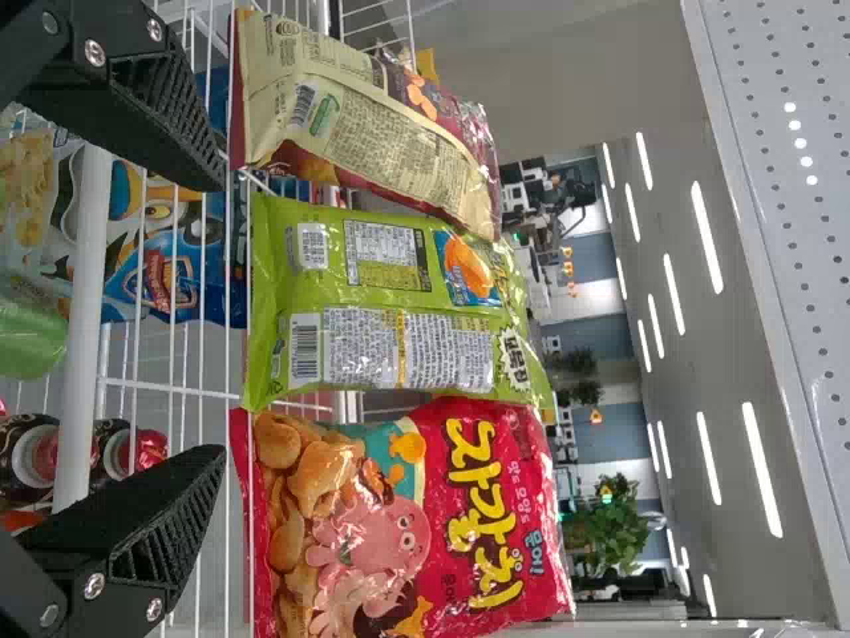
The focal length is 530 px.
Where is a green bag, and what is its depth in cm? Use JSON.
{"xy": [373, 299], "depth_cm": 37.2}
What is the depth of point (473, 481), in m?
0.369
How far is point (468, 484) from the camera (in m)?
0.367
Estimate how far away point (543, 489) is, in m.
0.393
